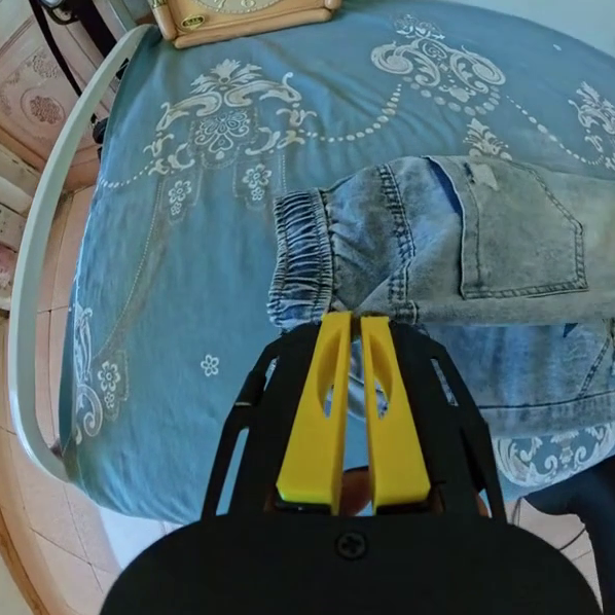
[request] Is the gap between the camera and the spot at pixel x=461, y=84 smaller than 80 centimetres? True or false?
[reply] true
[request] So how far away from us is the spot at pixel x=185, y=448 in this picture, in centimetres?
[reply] 28.2 centimetres
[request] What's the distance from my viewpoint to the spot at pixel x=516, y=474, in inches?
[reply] 8.9 inches
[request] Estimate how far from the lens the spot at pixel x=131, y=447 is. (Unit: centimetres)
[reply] 28.9 centimetres
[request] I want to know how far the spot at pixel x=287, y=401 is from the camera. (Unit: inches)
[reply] 3.3 inches
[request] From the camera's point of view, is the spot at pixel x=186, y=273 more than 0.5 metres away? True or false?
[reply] false
